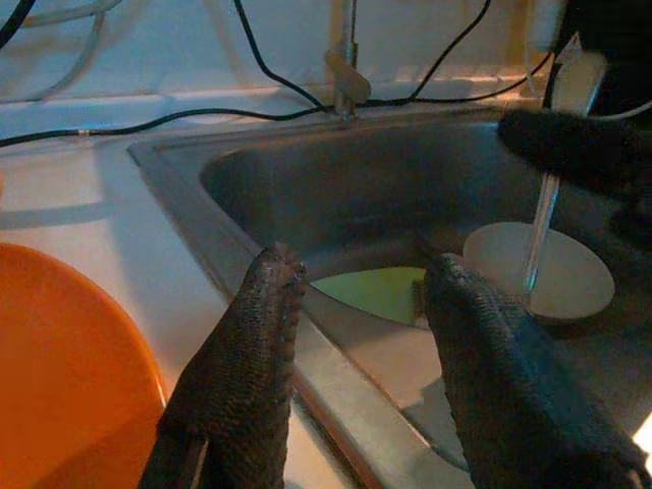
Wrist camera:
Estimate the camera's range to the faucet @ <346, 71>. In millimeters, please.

464 mm.

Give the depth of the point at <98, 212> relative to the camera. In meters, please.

0.277 m.

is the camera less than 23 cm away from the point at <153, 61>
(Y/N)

N.

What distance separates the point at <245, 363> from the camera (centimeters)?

6.4 cm.

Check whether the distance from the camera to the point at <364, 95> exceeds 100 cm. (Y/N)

N.

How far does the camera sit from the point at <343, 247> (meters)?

0.539 m.

